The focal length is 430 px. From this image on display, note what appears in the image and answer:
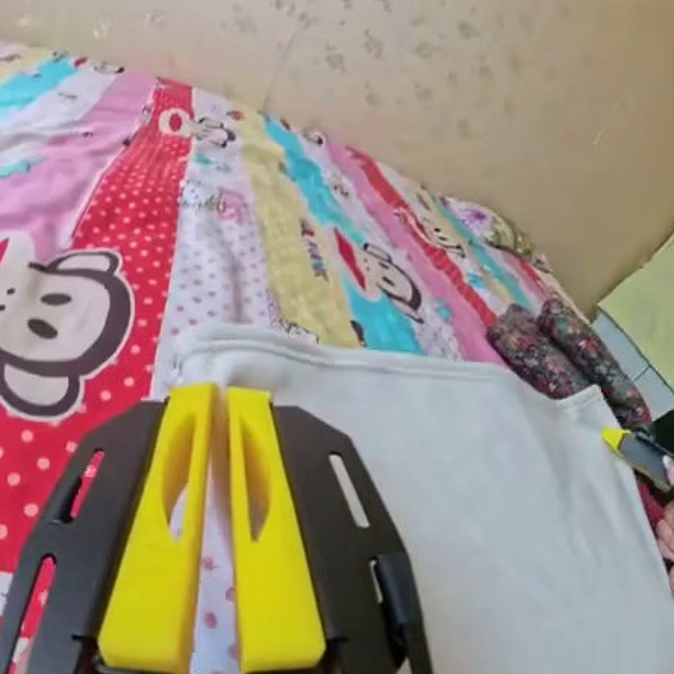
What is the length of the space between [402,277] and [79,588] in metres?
0.710

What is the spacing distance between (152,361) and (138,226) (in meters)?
0.219

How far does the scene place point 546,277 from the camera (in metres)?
1.604

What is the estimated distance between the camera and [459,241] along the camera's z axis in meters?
1.261

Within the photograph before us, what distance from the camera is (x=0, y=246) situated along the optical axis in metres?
0.309

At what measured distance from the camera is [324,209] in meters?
0.823

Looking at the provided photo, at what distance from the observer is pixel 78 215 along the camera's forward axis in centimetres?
40.1

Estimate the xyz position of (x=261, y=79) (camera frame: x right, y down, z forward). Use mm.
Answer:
(-194, -831, 1248)

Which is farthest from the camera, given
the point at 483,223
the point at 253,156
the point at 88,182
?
the point at 483,223

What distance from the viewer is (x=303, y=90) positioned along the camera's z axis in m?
1.304

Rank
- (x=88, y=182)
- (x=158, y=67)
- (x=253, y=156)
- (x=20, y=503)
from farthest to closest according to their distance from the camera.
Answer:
1. (x=158, y=67)
2. (x=253, y=156)
3. (x=88, y=182)
4. (x=20, y=503)

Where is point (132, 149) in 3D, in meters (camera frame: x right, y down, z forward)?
(-0.316, -0.323, 0.622)

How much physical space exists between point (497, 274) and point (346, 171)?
0.512 metres

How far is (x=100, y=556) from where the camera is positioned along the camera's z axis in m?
0.061

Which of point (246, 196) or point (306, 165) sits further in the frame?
point (306, 165)

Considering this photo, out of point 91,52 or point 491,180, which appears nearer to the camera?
point 91,52

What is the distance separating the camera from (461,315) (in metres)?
0.767

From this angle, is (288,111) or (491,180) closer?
(288,111)

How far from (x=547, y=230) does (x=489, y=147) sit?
1.695 ft

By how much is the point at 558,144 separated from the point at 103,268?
184.1cm

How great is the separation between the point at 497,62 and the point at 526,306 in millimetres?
908

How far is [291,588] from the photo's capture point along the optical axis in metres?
0.067

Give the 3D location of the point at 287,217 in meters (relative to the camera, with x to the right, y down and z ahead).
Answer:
(-0.071, -0.185, 0.653)
